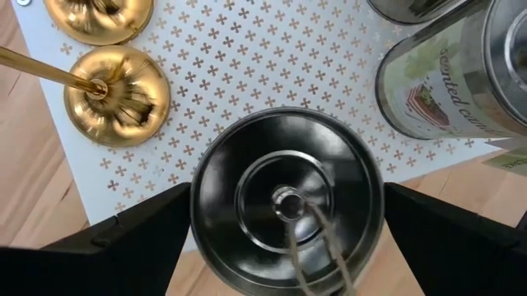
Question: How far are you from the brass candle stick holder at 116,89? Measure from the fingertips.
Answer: About 127 millimetres.

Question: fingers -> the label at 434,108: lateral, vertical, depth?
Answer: 82 millimetres right, 28 millimetres up, 47 millimetres forward.

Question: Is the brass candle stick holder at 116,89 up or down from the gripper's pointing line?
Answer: Up.

